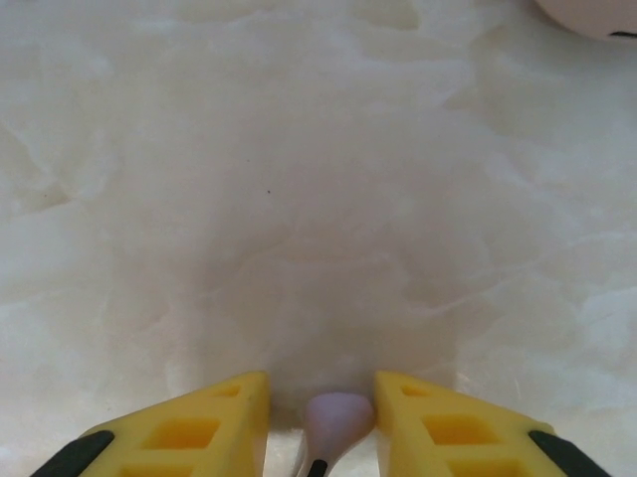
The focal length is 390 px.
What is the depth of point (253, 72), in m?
0.08
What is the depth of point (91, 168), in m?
0.09
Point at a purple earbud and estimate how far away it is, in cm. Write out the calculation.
Position in the image: (338, 415)
Endpoints: (304, 430), (358, 442)
Apparent size = sqrt((358 - 304)^2 + (442 - 430)^2) = 55 px
Actual size: about 1.3 cm
Depth = focal length * actual size / apparent size = 390 * 1.3 / 55 = 9.2 cm
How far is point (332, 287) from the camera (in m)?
0.09
